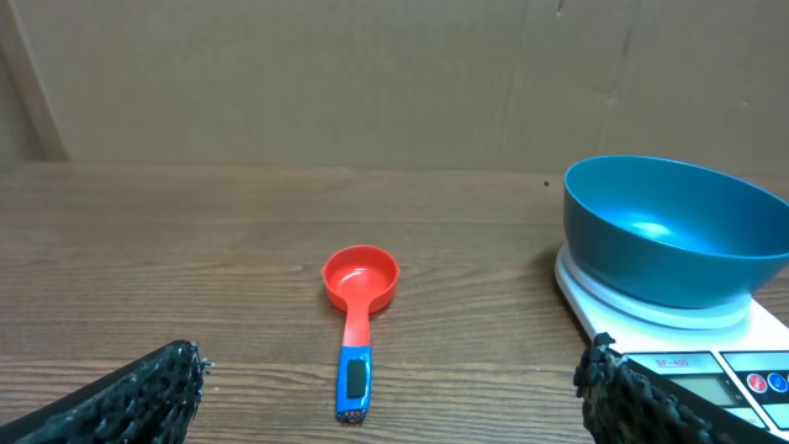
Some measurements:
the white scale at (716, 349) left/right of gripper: Right.
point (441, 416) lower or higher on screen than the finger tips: Lower.
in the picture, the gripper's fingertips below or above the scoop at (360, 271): Below.
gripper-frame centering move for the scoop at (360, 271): Left by 0.03 m; down by 0.13 m.
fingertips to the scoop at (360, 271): 0.27 m.
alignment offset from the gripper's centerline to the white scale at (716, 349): Right by 0.23 m; down by 0.14 m.
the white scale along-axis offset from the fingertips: 0.15 m.
